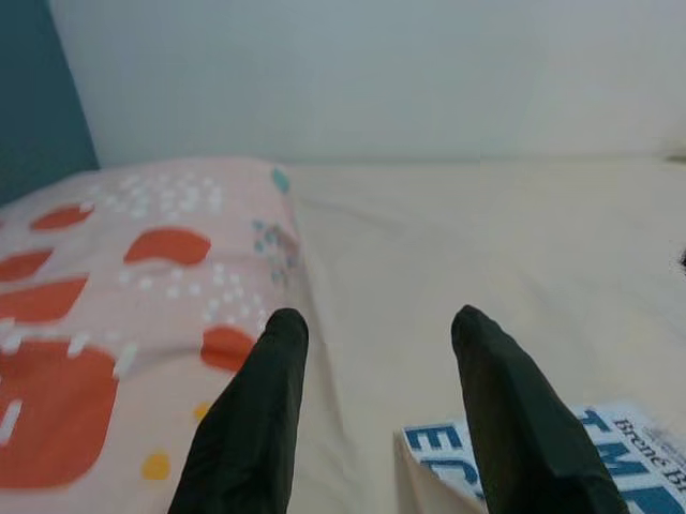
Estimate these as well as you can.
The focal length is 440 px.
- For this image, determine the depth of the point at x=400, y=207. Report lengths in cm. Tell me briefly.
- 72.5 centimetres.
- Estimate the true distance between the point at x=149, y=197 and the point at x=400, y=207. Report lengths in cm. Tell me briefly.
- Roughly 42.3 centimetres in a straight line.
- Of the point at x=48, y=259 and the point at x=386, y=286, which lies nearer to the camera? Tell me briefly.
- I'd say the point at x=48, y=259.
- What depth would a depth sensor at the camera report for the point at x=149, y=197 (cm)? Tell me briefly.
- That's 40.0 centimetres.
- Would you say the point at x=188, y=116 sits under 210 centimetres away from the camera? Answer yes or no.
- Yes
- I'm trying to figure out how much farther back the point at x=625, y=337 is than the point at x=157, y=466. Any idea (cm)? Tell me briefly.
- by 24.5 centimetres
